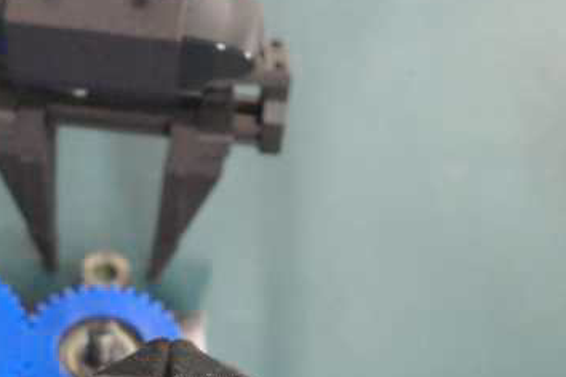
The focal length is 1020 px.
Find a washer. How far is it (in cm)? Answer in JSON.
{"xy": [106, 267], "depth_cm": 48.7}
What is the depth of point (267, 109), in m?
0.414
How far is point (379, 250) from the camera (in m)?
0.512
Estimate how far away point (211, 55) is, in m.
0.352
